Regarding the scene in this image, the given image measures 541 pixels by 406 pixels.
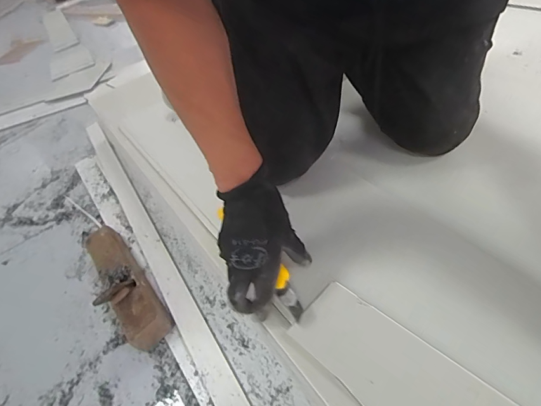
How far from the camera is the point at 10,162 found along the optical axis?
1.076m

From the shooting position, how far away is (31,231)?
831mm

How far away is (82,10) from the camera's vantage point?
2141mm

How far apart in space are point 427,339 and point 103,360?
1.564ft

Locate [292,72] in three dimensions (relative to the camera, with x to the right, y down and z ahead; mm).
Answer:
(29, -163, 454)

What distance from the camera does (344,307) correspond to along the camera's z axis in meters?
0.395

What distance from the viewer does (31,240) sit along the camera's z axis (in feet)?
2.656

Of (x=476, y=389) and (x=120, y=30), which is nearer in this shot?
(x=476, y=389)

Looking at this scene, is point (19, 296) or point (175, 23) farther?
point (19, 296)

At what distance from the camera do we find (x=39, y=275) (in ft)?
2.393

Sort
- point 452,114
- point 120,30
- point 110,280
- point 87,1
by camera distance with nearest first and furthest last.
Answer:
point 452,114, point 110,280, point 120,30, point 87,1

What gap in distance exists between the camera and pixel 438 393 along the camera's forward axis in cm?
32.9

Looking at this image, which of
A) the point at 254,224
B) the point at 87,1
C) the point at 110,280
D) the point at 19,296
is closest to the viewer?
the point at 254,224

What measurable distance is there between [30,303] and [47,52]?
1484 millimetres

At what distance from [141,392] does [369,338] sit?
0.348 m

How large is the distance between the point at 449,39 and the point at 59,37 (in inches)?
79.77

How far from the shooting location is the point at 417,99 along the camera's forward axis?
19.26 inches

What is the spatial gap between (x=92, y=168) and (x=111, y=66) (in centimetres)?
66.8

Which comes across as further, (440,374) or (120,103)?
(120,103)

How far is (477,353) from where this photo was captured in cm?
34.4

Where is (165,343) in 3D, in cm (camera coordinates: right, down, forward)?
(-16.0, 21.5, 57.0)

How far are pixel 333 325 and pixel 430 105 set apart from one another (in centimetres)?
32.0

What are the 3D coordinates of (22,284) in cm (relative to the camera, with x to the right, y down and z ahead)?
(-46.8, 15.5, 72.2)
